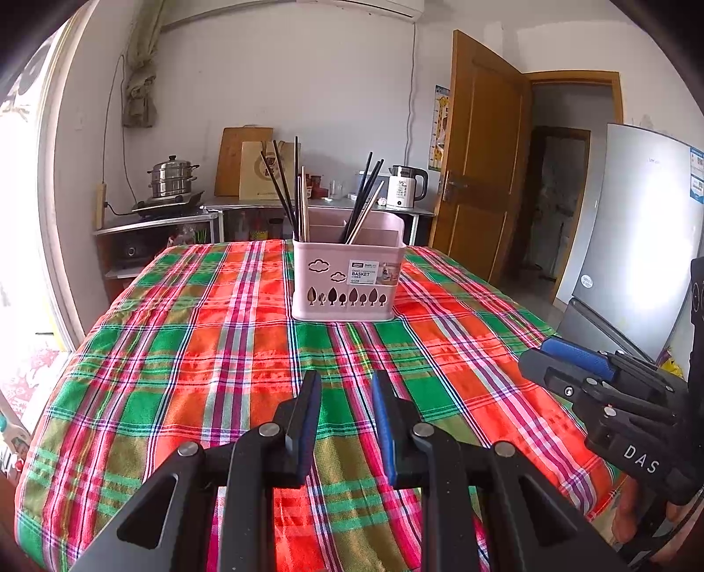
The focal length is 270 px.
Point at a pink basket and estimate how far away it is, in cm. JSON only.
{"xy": [341, 283], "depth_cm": 35.4}
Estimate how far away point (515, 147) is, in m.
1.351
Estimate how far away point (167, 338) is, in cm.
28.5
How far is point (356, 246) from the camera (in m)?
0.329
